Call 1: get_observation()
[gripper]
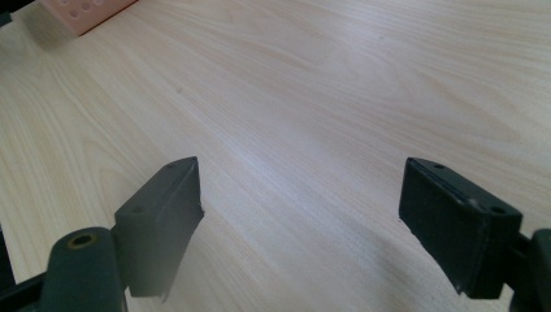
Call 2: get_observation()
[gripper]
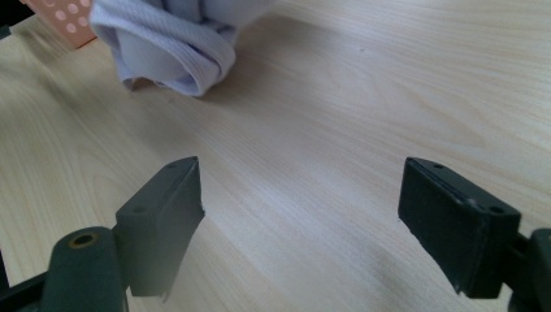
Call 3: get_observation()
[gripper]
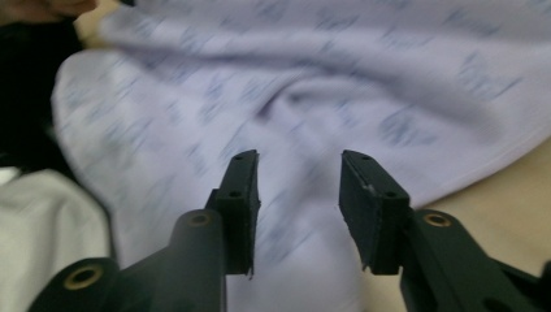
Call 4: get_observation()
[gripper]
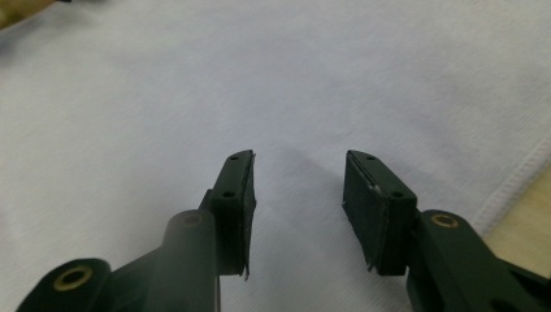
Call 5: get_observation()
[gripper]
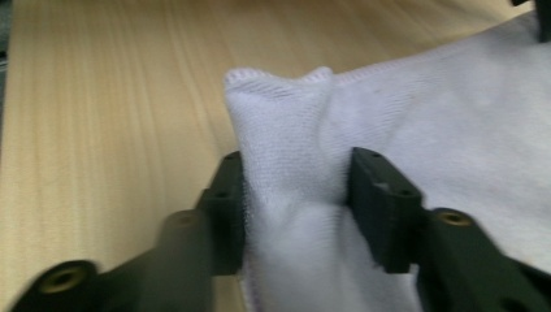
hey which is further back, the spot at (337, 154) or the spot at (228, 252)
spot at (337, 154)
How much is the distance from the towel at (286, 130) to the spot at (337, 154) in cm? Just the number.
2.0
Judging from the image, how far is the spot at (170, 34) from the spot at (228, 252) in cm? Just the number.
13.4
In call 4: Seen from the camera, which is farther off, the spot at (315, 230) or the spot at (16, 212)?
spot at (16, 212)
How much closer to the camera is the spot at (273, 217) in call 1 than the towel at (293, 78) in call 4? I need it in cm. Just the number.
2.6
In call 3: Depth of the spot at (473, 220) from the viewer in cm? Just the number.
14.7
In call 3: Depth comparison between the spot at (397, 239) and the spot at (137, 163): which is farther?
spot at (137, 163)
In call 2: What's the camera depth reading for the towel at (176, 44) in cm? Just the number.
18.3
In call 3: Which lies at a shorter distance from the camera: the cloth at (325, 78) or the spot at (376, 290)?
spot at (376, 290)
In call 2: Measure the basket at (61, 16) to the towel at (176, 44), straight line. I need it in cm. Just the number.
23.2
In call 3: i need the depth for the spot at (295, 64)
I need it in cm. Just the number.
22.7
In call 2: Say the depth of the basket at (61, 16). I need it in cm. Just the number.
31.2
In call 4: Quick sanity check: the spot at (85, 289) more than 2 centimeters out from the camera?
yes
